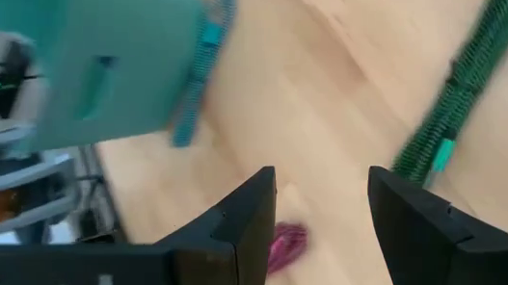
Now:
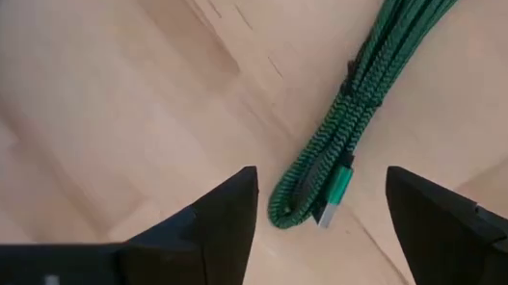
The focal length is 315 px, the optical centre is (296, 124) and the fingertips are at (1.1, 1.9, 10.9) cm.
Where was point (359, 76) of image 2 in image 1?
[460, 69]
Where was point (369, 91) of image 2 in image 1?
[469, 79]
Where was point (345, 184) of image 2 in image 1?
[449, 154]
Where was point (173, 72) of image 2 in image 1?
[319, 84]
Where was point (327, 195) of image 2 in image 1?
[432, 165]
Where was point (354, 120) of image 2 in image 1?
[456, 104]
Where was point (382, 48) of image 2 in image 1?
[478, 44]
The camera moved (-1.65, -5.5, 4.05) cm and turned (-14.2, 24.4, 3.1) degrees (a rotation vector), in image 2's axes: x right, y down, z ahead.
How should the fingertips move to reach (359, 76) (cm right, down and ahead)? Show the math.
Same point in image 1: (460, 69)
Lens distortion: small
Corrected for the turn = (460, 69) rotated by (14.2, -24.4, -3.1) degrees = (314, -11)
Disparity in y = -11 − 76 = -87 px
Pixels from centre = -11 − 124 = -135 px
Depth = (focal length × move down − pixels from centre × move ahead) ÷ disparity = (315 × (-5.5) − (-135) × 4.05) ÷ (-87) = (-1732.5 − (-546.75)) ÷ (-87) = -1185.75 ÷ (-87) = 13.6 cm
Right of the camera = (x − centre x) × depth ÷ focal length = (359 − 296) × 13.6 ÷ 315 = 2.7 cm
Down from the camera = (y − centre y) × depth ÷ focal length = (76 − 124) × 13.6 ÷ 315 = -2.1 cm
Offset = (right, down, depth) − fingertips = (2.7, -2.1, 13.6) − (1.1, 1.9, 10.9) = (1.6, -4.0, 2.7) cm
Between the fingers? no
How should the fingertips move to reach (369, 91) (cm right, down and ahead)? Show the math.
Same point in image 1: (469, 79)
Lens distortion: small
Corrected for the turn = (469, 79) rotated by (14.2, -24.4, -3.1) degrees = (321, -1)
Disparity in y = -1 − 91 = -92 px
Pixels from centre = -1 − 124 = -125 px
Depth = (focal length × move down − pixels from centre × move ahead) ÷ disparity = (315 × (-5.5) − (-125) × 4.05) ÷ (-92) = (-1732.5 − (-506.25)) ÷ (-92) = -1226.25 ÷ (-92) = 13.3 cm
Right of the camera = (x − centre x) × depth ÷ focal length = (369 − 296) × 13.3 ÷ 315 = 3.1 cm
Down from the camera = (y − centre y) × depth ÷ focal length = (91 − 124) × 13.3 ÷ 315 = -1.4 cm
Offset = (right, down, depth) − fingertips = (3.1, -1.4, 13.3) − (1.1, 1.9, 10.9) = (2.0, -3.3, 2.4) cm
Between the fingers? no
